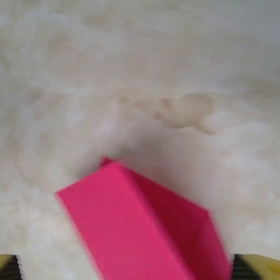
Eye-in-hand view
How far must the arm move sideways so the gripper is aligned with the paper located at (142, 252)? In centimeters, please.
Estimate: 1.0 centimeters right.

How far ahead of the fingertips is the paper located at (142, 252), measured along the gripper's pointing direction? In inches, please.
3.0 inches forward.

